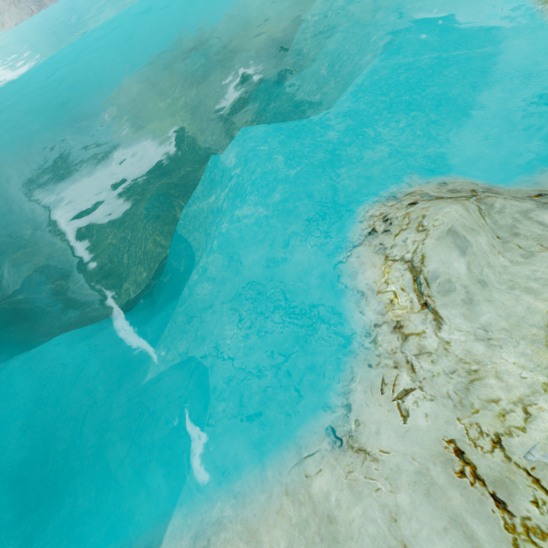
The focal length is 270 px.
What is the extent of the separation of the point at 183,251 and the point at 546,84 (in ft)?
32.9

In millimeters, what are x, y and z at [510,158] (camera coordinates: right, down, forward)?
(4584, -2230, 5305)

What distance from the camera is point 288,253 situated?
18.5ft

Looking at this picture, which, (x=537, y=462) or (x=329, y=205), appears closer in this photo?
(x=537, y=462)

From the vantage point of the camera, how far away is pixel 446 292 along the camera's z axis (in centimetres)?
372

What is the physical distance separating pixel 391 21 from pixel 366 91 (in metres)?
5.42

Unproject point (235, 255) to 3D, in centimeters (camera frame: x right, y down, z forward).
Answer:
(-88, -42, 621)

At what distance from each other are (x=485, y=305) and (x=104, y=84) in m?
28.5

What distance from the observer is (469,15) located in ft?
26.2

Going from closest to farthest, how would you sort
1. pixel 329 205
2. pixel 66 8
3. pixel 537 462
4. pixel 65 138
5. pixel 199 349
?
pixel 537 462, pixel 199 349, pixel 329 205, pixel 65 138, pixel 66 8

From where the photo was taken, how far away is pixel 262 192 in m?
6.61

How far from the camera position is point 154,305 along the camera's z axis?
9.20 meters

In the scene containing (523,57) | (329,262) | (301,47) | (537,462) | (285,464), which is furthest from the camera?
(301,47)

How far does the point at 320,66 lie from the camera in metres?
12.7

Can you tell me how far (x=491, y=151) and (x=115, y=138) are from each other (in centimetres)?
2337

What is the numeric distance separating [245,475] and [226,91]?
22.0 metres

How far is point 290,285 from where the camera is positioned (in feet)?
17.4

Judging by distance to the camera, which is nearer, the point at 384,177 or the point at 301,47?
the point at 384,177

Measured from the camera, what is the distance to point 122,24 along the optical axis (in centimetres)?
2130

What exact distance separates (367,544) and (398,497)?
0.52 meters

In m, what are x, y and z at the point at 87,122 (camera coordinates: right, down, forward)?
(-14.31, -11.67, 21.05)

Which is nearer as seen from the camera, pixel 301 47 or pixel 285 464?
pixel 285 464

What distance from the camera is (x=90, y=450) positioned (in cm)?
521
